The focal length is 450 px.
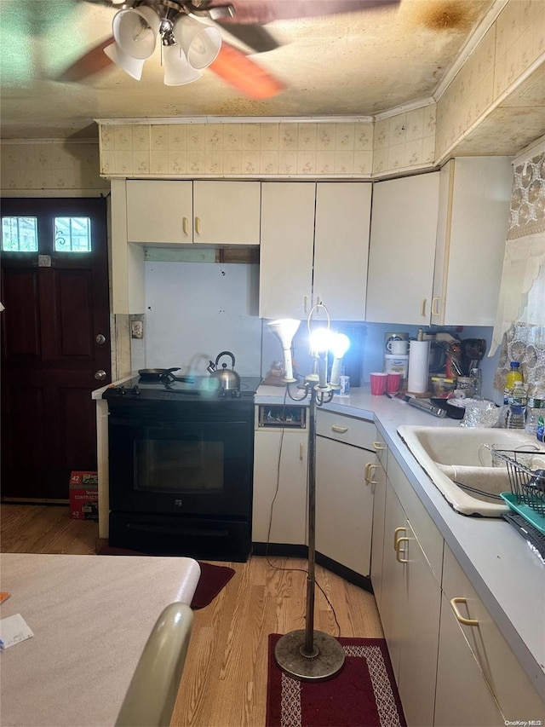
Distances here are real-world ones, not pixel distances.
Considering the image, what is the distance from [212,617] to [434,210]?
7.15ft

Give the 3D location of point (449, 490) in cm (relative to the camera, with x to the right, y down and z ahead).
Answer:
(47, 34, 120)

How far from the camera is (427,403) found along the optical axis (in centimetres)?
220

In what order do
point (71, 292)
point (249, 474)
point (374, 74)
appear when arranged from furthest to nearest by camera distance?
point (71, 292), point (249, 474), point (374, 74)

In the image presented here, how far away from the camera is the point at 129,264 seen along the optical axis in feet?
8.65

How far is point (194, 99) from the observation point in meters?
2.20

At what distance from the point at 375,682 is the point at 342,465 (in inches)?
35.0

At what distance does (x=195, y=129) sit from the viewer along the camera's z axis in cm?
245

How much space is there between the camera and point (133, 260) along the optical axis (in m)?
2.69

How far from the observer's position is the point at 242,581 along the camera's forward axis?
231 centimetres

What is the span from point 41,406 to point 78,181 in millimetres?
1524

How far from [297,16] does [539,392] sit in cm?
161

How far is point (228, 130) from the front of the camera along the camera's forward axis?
2.44 m

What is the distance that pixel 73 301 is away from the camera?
2.99m

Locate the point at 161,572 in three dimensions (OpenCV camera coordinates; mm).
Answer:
(-236, 443, 954)

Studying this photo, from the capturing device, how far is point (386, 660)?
1819 millimetres

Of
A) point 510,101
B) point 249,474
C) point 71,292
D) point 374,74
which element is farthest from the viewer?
point 71,292

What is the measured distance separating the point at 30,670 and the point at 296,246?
2.21 m

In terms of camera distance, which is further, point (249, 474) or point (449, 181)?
point (249, 474)

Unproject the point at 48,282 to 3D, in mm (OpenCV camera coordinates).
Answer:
(-1484, -535, 2971)

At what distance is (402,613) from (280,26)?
2.06 m

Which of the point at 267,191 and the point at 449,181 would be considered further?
the point at 267,191

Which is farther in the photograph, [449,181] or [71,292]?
[71,292]
